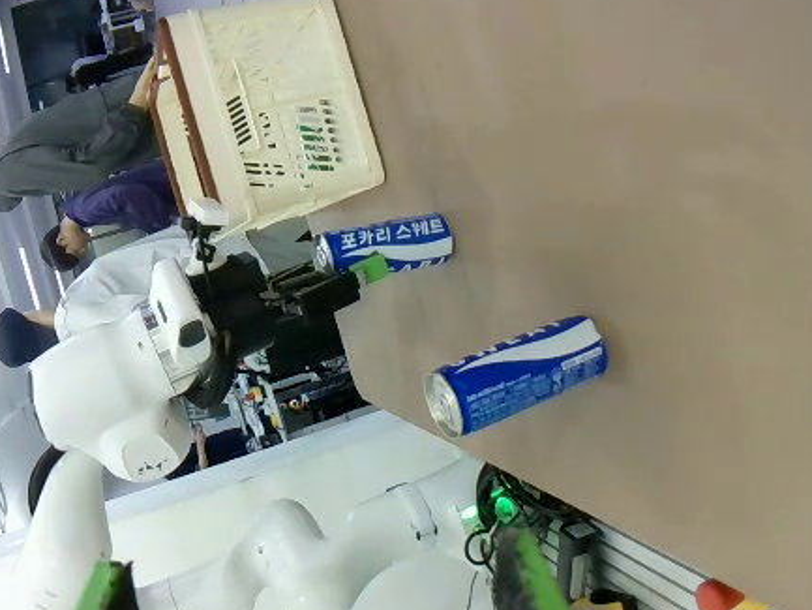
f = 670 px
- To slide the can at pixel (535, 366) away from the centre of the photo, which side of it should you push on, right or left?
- Left.
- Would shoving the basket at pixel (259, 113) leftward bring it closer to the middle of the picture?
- No.
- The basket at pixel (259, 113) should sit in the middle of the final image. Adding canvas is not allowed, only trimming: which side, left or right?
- Right.
